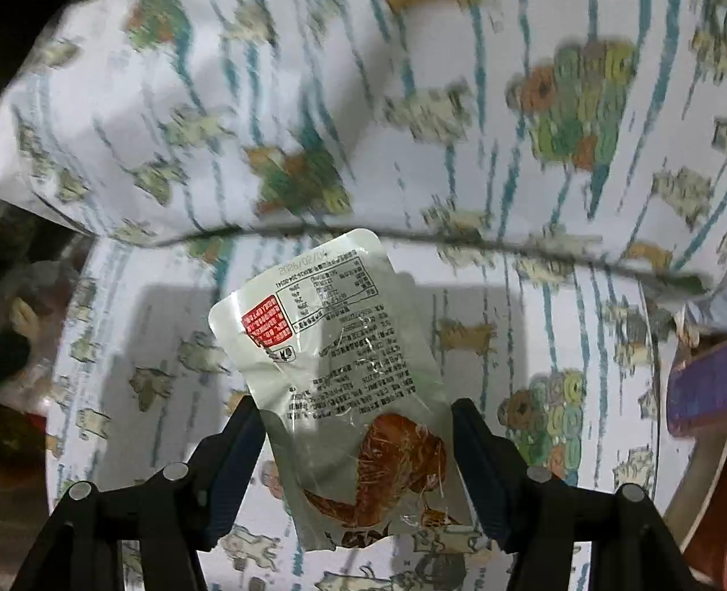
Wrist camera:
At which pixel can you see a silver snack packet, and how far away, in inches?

column 333, row 366, 4.3in

